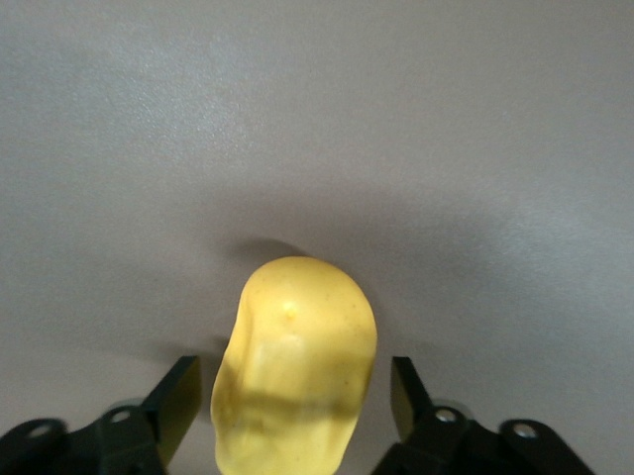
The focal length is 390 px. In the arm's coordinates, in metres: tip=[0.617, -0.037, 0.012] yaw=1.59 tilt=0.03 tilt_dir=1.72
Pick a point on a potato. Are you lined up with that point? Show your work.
Potato: at (297, 367)
Spot straight below the gripper: (295, 386)
Error right in the image ≈ 0.002 m
Error up in the image ≈ 0.026 m
Image right, in the arm's axes = (cos(yaw), sin(yaw)) = (cos(1.59), sin(1.59)) = (-0.019, 1.000)
Image up, in the arm's axes = (-sin(yaw), cos(yaw)) = (-1.000, -0.019)
Move = error right × image right + error up × image up = 0.002 × (-0.019, 1.000) + 0.026 × (-1.000, -0.019) = (-0.026, 0.002) m
Goal = tip + move = (0.617, -0.037) + (-0.026, 0.002) = (0.591, -0.035) m
Distance to move = √((-0.026)² + 0.002²) = 0.026 m
Lined up (within 0.02 m)? 0.026 ≥ 0.02, so no
